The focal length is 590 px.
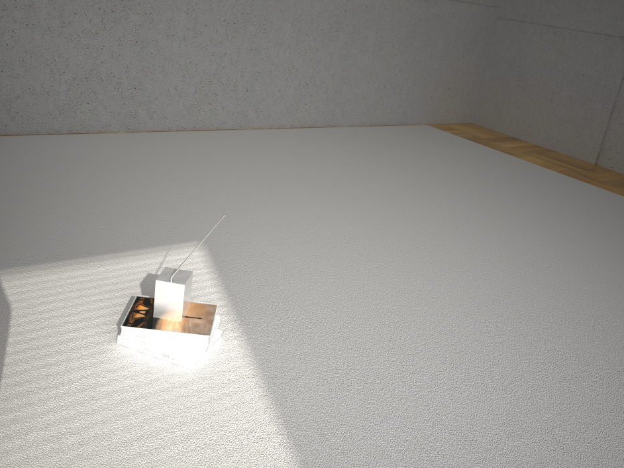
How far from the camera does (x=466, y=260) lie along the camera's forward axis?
2821 millimetres

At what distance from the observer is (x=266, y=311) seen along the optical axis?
2138 mm

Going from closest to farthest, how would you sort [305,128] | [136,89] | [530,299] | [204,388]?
1. [204,388]
2. [530,299]
3. [136,89]
4. [305,128]

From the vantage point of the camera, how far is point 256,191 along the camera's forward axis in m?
3.26

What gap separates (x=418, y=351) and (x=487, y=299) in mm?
581

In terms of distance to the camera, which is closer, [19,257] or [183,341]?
[183,341]

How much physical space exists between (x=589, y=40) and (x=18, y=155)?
462 cm

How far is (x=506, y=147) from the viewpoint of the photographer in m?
5.27

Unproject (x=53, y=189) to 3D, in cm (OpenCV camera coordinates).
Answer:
(-128, -22, 288)

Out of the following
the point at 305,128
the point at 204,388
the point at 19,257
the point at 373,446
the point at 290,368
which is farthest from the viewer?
the point at 305,128

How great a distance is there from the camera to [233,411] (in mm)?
1648

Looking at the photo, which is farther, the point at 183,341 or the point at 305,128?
the point at 305,128

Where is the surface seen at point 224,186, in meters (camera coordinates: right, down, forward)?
(-0.49, -0.27, 3.26)

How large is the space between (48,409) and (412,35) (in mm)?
4519

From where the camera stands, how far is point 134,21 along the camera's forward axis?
369cm

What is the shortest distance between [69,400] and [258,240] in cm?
123

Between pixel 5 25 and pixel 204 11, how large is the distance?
1.26 meters

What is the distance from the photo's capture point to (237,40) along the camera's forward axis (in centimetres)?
417

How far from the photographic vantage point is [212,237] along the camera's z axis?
104 inches

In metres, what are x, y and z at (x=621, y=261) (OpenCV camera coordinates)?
(1.62, 0.14, 3.10)

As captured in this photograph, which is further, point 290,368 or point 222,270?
point 222,270

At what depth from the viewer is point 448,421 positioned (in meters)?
1.75

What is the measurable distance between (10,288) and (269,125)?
2904 millimetres
